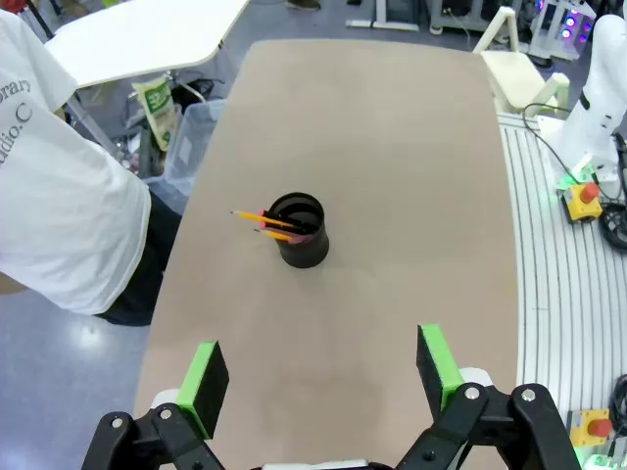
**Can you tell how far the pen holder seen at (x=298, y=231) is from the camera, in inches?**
Approximately 21.0 in.

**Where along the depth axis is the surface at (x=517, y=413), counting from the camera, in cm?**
Approximately 8.2 cm.

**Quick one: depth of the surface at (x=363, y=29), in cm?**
Close to 229.7 cm.

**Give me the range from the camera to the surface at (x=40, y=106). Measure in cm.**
It's 43.4 cm away.

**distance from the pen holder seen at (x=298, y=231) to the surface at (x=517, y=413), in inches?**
About 18.2 in.

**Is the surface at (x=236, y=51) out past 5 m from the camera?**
no

